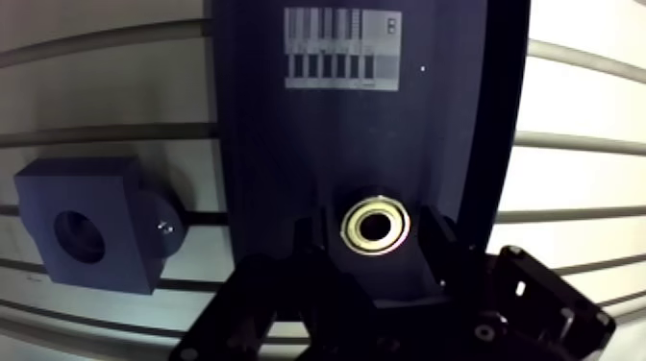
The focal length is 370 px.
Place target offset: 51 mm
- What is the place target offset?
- The place target offset is 51 mm.
- distance camera pixel (x=138, y=50)
Round it.
- Somewhere near 6 inches.
- Depth reading at the tray at (x=289, y=144)? Round it.
- Roughly 7 inches from the viewpoint.
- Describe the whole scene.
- A dark blue tray sits on a pale surface with long parallel grooves, holding a shiny metal ring and a printed label. To the left of the tray is a blue block with a round hole in it. Dark gripper parts reach in from the bottom of the view.
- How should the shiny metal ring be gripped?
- Gently, by its outer rim.
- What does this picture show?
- A wrist camera view of a dark gripper at a metal ring in a blue tray, with a blue block beside it on a grooved surface.
